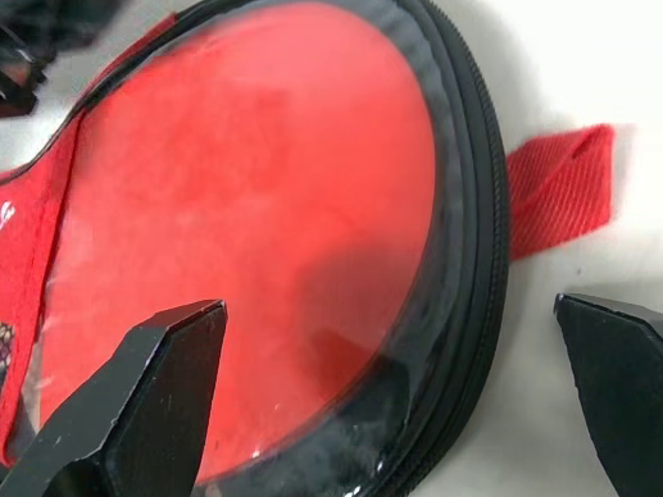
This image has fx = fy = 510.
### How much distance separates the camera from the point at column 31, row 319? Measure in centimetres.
17.1

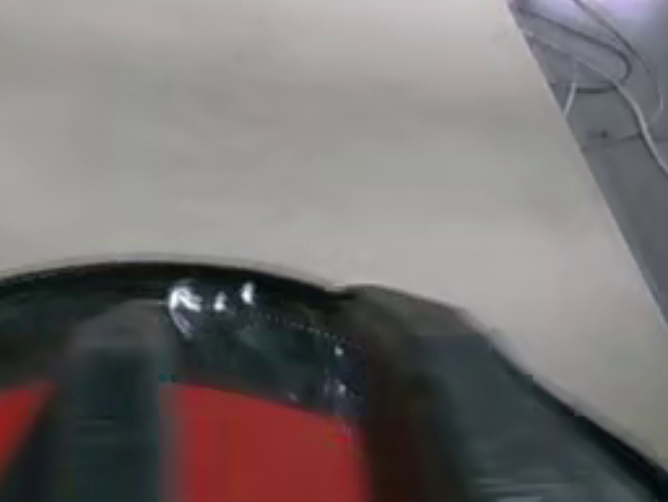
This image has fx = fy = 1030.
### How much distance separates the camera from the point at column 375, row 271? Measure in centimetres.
24.9

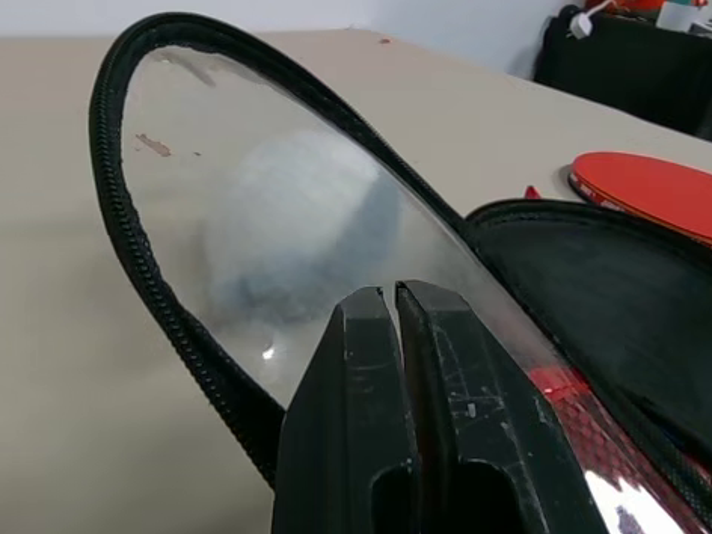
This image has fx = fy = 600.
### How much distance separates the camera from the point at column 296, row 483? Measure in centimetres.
6.3

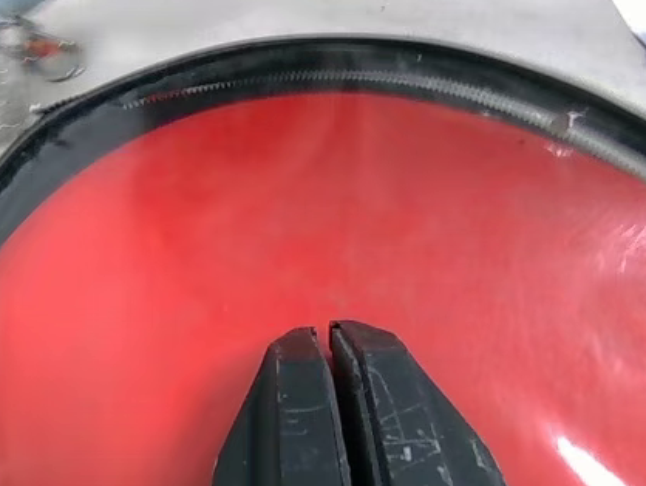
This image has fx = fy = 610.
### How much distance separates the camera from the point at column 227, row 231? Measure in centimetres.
13.4

